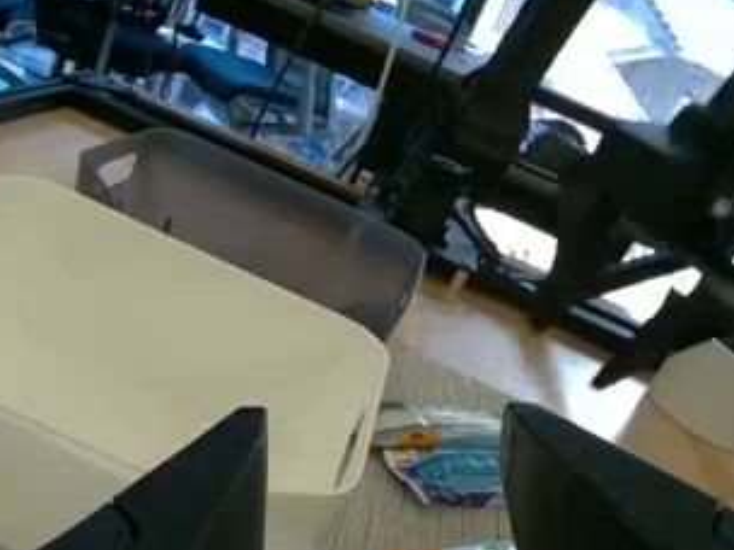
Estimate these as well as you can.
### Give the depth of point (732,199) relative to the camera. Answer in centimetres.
About 38.0 cm

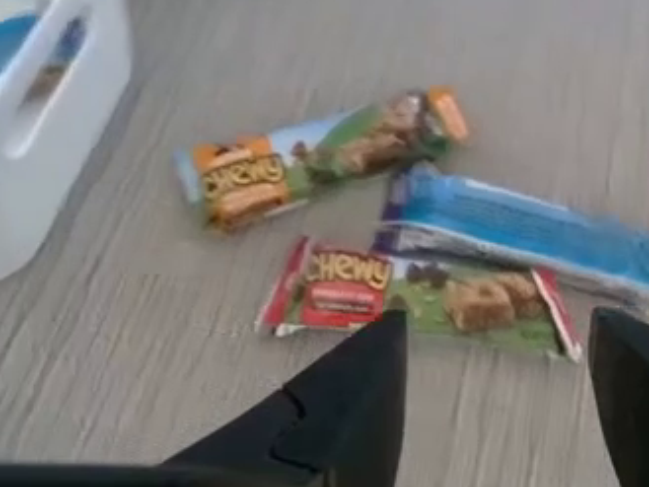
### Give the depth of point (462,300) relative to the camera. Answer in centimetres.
About 23.3 cm

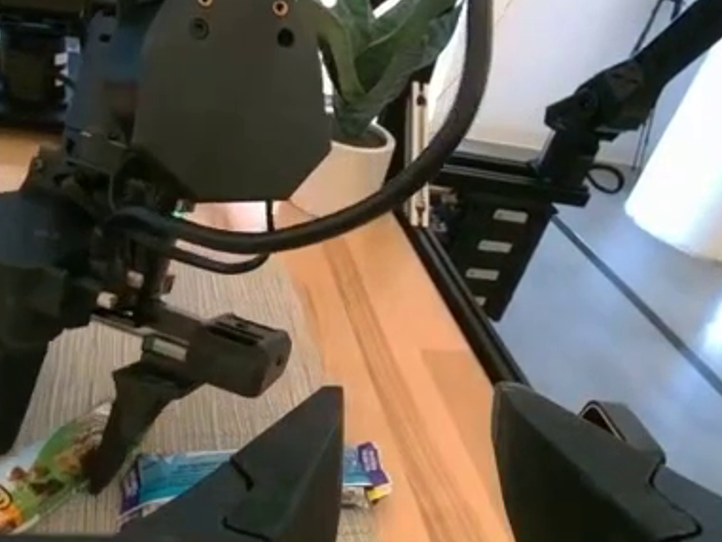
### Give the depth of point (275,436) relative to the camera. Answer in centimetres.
About 8.1 cm

